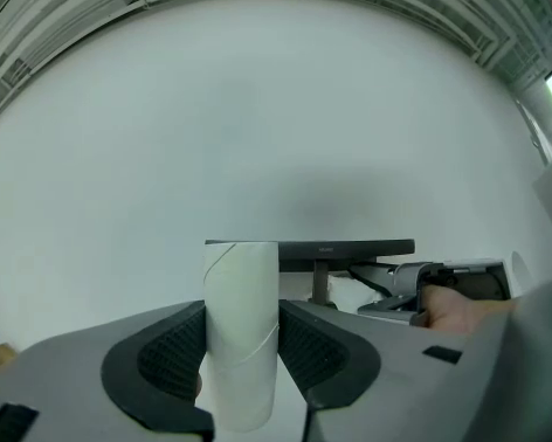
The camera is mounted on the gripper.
How distant is the shelf near column 333, row 250 from the empty cardboard tube near column 240, row 330? (Unit: inches) Answer in a sentence.
Answer: It comes to 6.4 inches.
Let me know the depth of the spot at column 136, row 218. (Unit: inches) Answer in a sentence.
Answer: The depth is 11.3 inches.
How far does the empty cardboard tube near column 240, row 330 lie from the point of view of this shot? (Unit: inches) Answer in a sentence.
Answer: I'd estimate 3.2 inches.
What is the depth value of the spot at column 324, row 101? (Unit: inches) Tell me briefly.
Answer: 14.7 inches or so.
Which object has the greater depth, the shelf near column 333, row 250 or the spot at column 140, row 136? Tell me briefly.
Answer: Looks like the spot at column 140, row 136.
Check if the spot at column 161, row 151 is closer to camera than the spot at column 335, row 248. True or false?
Answer: false
Find the real distance, not the image one, between the spot at column 136, row 218 and the spot at column 145, row 198. (Unit: inches) Answer in a sentence.
Answer: It comes to 1.8 inches.
